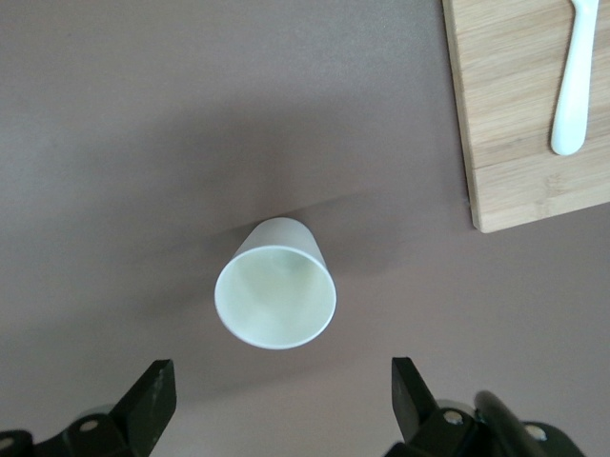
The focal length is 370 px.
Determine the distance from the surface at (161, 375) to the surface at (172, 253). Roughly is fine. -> 19 cm
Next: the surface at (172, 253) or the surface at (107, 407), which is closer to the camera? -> the surface at (172, 253)
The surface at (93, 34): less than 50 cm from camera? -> yes
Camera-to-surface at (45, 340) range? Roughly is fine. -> 34 cm
